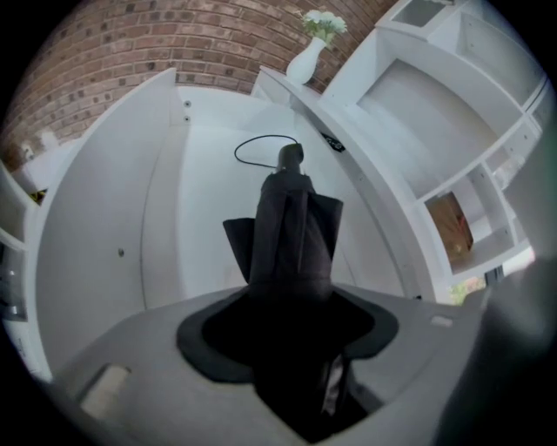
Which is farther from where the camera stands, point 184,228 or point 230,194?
point 230,194

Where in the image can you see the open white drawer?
(104, 227)

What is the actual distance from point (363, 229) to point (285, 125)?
11.11 inches

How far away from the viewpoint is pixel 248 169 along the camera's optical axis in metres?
0.209

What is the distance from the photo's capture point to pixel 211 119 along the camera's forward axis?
206mm

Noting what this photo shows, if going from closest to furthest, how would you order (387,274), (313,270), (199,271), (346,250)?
(313,270) → (199,271) → (387,274) → (346,250)

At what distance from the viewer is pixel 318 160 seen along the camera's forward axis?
0.799 feet

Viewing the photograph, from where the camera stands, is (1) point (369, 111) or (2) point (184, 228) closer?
(2) point (184, 228)

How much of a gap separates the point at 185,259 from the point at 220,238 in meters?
0.046

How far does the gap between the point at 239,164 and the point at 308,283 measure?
208 millimetres

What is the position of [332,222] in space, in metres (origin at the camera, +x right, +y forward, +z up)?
(0.036, 0.094, -0.001)

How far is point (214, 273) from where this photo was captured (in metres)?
0.127

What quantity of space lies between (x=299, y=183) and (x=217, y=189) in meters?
0.123

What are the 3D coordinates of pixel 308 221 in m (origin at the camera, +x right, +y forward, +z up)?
(0.017, 0.090, 0.000)

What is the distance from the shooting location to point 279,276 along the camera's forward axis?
77 mm

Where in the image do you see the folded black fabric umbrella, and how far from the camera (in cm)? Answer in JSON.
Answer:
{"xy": [291, 221], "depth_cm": 8.8}

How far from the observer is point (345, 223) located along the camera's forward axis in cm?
21.4

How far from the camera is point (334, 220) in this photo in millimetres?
95

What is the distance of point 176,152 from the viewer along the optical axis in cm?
16.3
